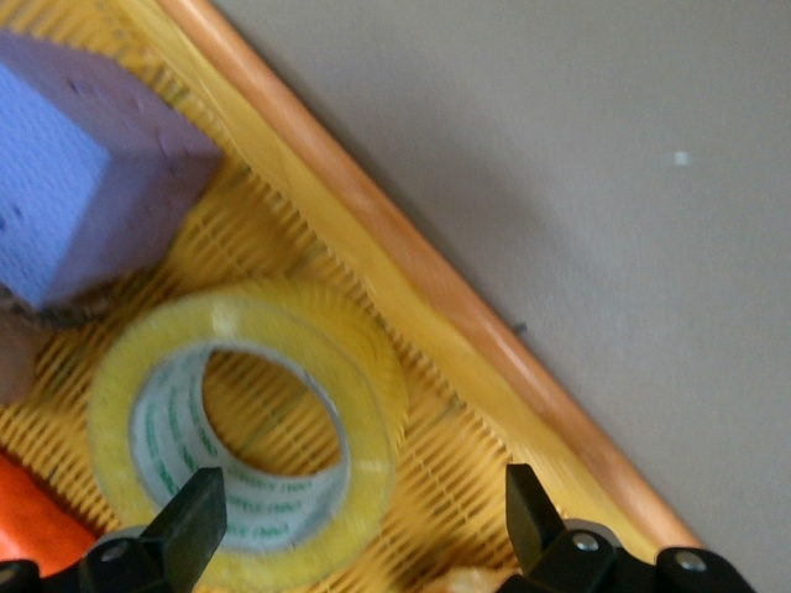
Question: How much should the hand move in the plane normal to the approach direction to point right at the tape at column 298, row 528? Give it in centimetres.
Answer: 2.6 cm left, 2.5 cm down

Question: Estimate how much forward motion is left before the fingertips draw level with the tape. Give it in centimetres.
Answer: 0.8 cm

